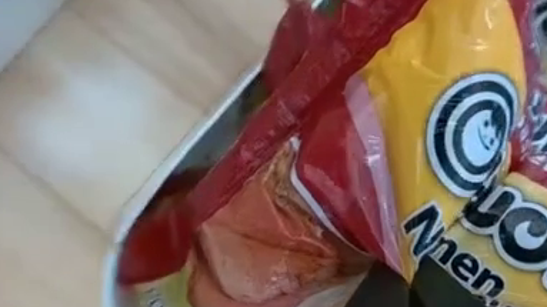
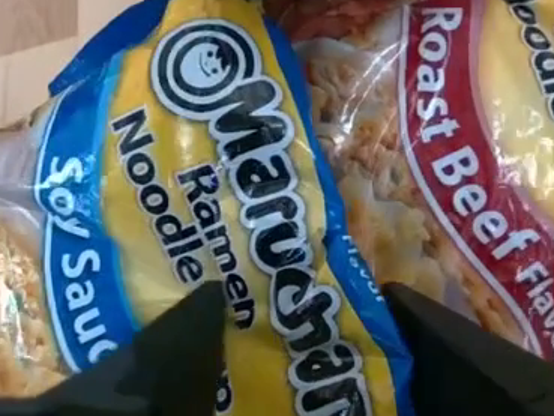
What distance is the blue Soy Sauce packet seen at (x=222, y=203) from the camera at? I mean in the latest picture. The camera depth at the blue Soy Sauce packet seen at (x=222, y=203) is 9.5cm.
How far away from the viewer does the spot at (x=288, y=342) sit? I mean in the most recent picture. The camera sees the spot at (x=288, y=342) at a depth of 8.9cm.
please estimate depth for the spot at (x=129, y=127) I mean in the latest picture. The picture puts the spot at (x=129, y=127) at a depth of 10.2cm.
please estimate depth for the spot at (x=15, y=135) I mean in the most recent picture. The distance between the lens and the spot at (x=15, y=135) is 11.6cm.
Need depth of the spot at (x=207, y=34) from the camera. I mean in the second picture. The estimated depth of the spot at (x=207, y=34) from the camera is 10.3cm.
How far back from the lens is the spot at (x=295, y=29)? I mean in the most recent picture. From the look of it, the spot at (x=295, y=29) is 12.2cm from the camera.
